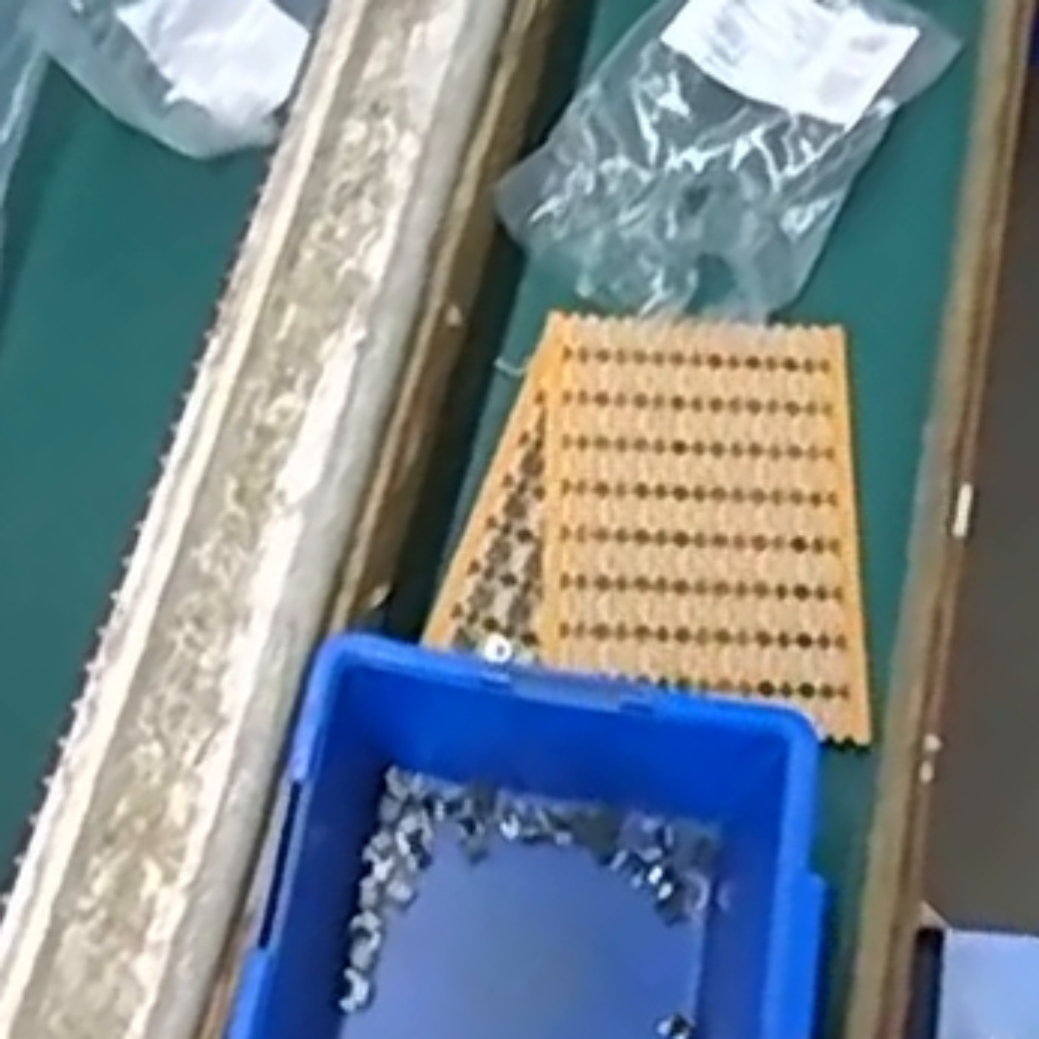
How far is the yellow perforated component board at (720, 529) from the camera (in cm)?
50.2
